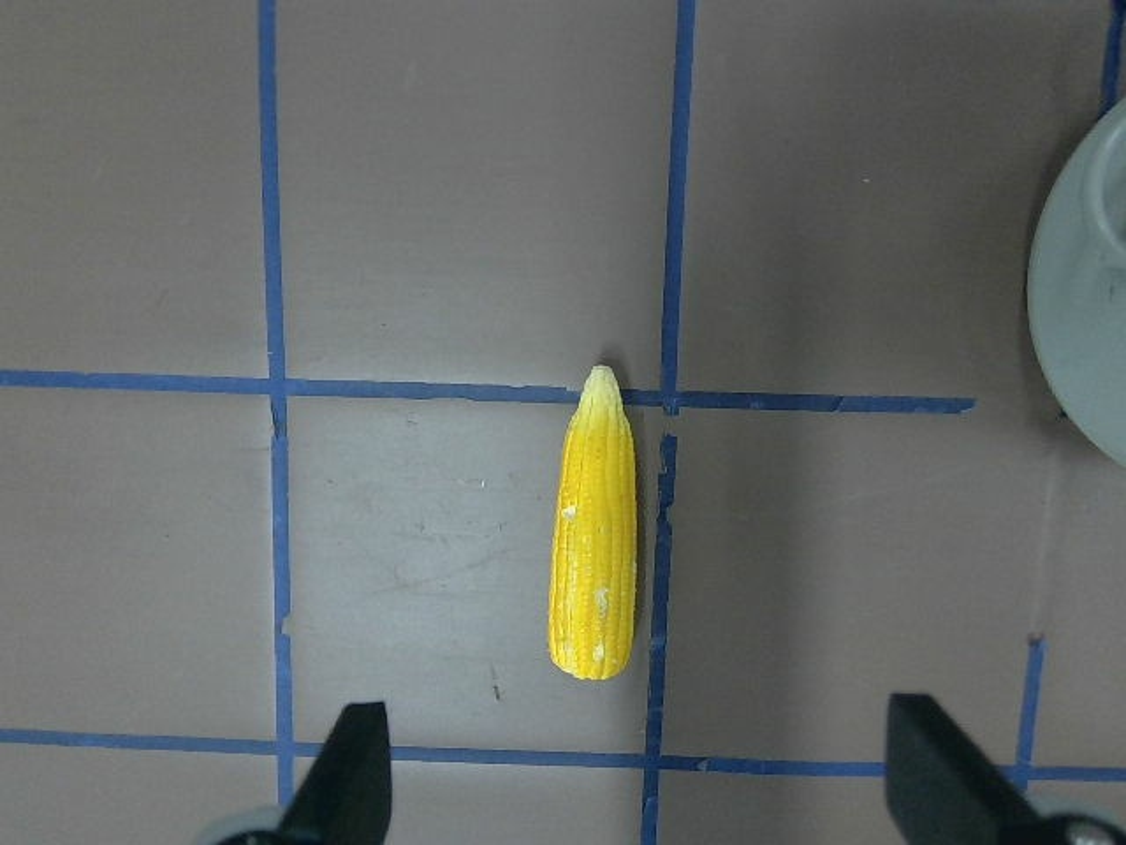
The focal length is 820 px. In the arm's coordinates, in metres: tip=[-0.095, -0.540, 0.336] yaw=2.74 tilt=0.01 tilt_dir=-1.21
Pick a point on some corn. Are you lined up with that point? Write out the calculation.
Corn: at (595, 527)
Going straight down, the gripper lands at: (598, 472)
Offset right in the picture ≈ -0.001 m
Offset up in the picture ≈ -0.030 m
Picture right, in the arm's axes = (cos(yaw), sin(yaw)) = (cos(2.74), sin(2.74)) = (-0.920, 0.391)
Picture up, in the arm's axes = (-sin(yaw), cos(yaw)) = (-0.391, -0.920)
Move = offset right × picture right + offset up × picture up = -0.001 × (-0.920, 0.391) + (-0.030) × (-0.391, -0.920) = (0.013, 0.027) m
New position = tip + move = (-0.095, -0.540) + (0.013, 0.027) = (-0.082, -0.513) m
Distance to move = √(0.013² + 0.027²) = 0.030 m
Lined up (within 0.02 m)? 0.030 ≥ 0.02, so no
